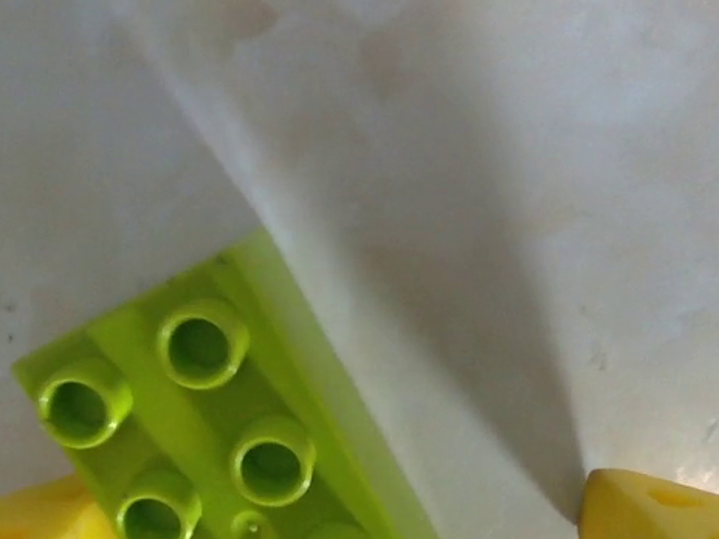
measured depth of the lime green lego at x=242, y=479: 7.3cm.
measured depth of the point at x=140, y=2: 8.1cm.
viewer distance to the point at x=436, y=39: 8.0cm.
the point at x=138, y=129 depth from viewpoint: 8.4cm.
depth at the point at x=113, y=236: 8.7cm.
distance the lime green lego at x=242, y=479 to the point at x=140, y=2: 6.3cm.
point-to-point distance the point at x=116, y=343–the point at x=436, y=39: 5.6cm.
